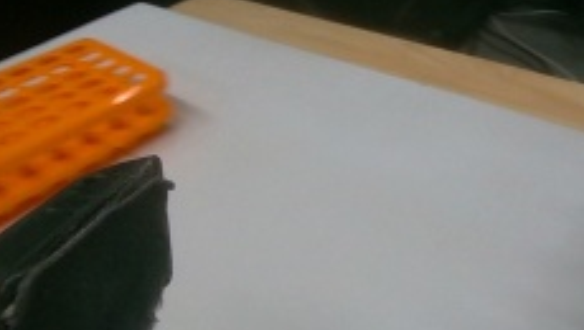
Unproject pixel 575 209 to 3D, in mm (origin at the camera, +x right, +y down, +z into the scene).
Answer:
(171, 27, 313)

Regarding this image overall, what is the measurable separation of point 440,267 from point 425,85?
0.645 feet

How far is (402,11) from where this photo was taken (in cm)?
162.5

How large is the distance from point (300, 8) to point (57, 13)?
73.3cm

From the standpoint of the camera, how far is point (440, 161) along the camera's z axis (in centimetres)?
37.0

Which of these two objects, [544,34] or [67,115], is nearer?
[67,115]

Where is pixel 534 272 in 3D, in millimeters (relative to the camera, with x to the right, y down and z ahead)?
(131, 59, 284)

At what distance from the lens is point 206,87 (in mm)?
501

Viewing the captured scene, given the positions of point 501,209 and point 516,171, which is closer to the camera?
point 501,209

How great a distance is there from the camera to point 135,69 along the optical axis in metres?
0.44

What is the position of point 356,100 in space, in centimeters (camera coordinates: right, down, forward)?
(5.4, -5.3, 44.6)

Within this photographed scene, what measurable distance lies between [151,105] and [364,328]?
9.67 inches

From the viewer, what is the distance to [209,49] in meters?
0.56

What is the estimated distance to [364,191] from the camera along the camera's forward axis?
1.177 feet

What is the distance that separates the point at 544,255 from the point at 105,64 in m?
0.36

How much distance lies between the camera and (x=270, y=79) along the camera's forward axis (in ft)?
1.62

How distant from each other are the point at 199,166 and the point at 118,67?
11.0 cm

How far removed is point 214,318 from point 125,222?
239mm

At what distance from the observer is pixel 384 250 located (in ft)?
1.04

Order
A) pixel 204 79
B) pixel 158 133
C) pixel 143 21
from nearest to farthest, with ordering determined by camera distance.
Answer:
pixel 158 133 < pixel 204 79 < pixel 143 21

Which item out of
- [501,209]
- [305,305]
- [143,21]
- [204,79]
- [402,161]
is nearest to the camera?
[305,305]

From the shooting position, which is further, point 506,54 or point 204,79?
point 506,54

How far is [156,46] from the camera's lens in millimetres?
583
